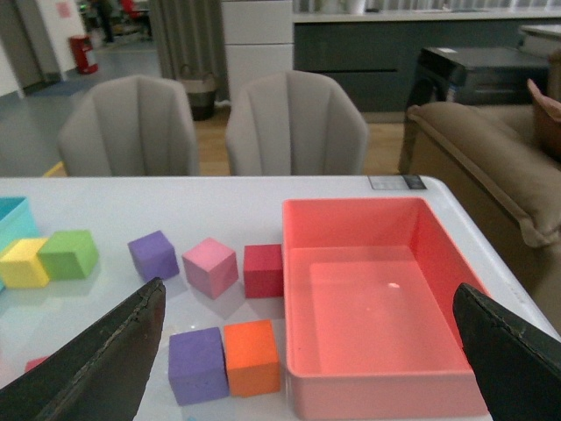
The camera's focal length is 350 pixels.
How far from the camera would you say point (476, 310) is? Round it.
9 centimeters
Point (112, 140) further away than point (199, 305)? Answer yes or no.
yes
How far is point (266, 97) from where the picture was taken? Round it.
100 centimeters
Estimate depth: point (312, 132). Round it.
101 centimeters
Between point (251, 294) and point (199, 305), what's the distance? Round it.
8 centimeters
What's the distance from my viewpoint to point (85, 258)? Round it.
60 centimeters
Estimate the real-world distance between point (266, 97) and point (476, 310). Round it.
99 centimeters
